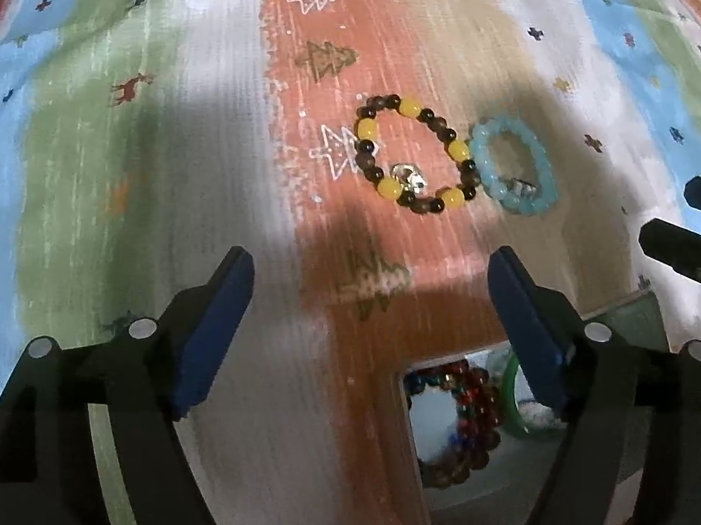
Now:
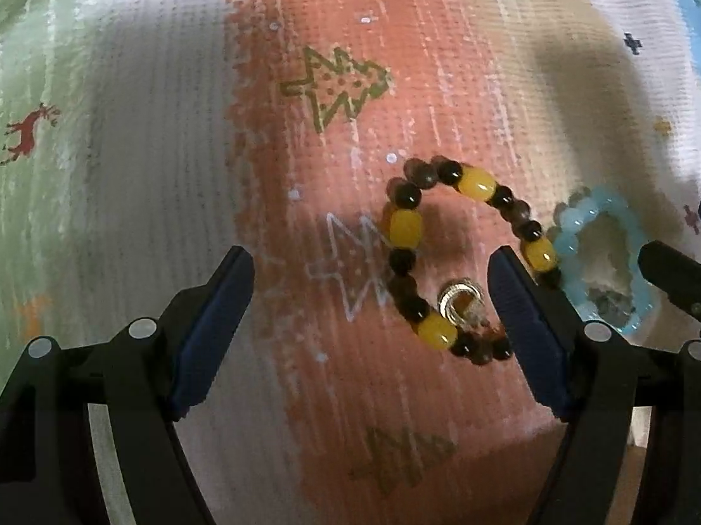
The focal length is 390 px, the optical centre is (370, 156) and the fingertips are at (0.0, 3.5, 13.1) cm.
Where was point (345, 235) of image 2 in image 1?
[332, 136]
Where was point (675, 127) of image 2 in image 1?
[574, 84]
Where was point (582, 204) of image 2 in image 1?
[488, 123]
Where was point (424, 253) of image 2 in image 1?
[380, 145]
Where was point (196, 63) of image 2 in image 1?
[244, 50]
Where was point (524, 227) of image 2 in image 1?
[443, 132]
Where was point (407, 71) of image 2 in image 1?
[367, 52]
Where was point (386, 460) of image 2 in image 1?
[362, 280]
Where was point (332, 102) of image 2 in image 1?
[324, 68]
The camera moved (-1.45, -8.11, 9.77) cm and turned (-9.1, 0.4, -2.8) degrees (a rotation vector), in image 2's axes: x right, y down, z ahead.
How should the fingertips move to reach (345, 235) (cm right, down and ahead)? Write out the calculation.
Match in image 1: (332, 136)
Lens distortion: small
Corrected for the turn = (332, 136) rotated by (9.1, -0.4, 2.8) degrees = (331, 71)
Parallax in y = 71 - 235 = -164 px
Pixels from centre = 71 - 156 = -85 px
Depth = (focal length × move down - pixels from centre × move ahead) / parallax = (390 × (-8.11) - (-85) × 9.77) / (-164) = (-3162.9 - (-830.45)) / (-164) = -2332.45 / (-164) = 14.2 cm
Right of the camera = (x - centre x) × depth / focal length = (345 - 370) × 14.2 / 390 = -0.9 cm
Down from the camera = (y - centre y) × depth / focal length = (235 - 156) × 14.2 / 390 = 2.9 cm
Offset = (right, down, depth) - fingertips = (-0.9, 2.9, 14.2) - (0.0, 3.5, 13.1) = (-0.9, -0.6, 1.1) cm
If I closed now, would that point be between the fingertips? maybe
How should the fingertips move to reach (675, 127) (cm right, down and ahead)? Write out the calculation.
Match in image 1: (574, 84)
Lens distortion: significant, but it mostly cancels in the depth
Corrected for the turn = (574, 84) rotated by (9.1, -0.4, 2.8) degrees = (584, 28)
Parallax in y = 28 - 127 = -99 px
Pixels from centre = 28 - 156 = -128 px
Depth = (focal length × move down - pixels from centre × move ahead) / parallax = (390 × (-8.11) - (-128) × 9.77) / (-99) = (-3162.9 - (-1250.56)) / (-99) = -1912.34 / (-99) = 19.3 cm
Right of the camera ≈ 19.6 cm
Down from the camera ≈ -1.8 cm
Offset = (right, down, depth) - fingertips = (19.6, -1.8, 19.3) - (0.0, 3.5, 13.1) = (19.6, -5.3, 6.2) cm
If I closed now, would that point be between the fingertips? no
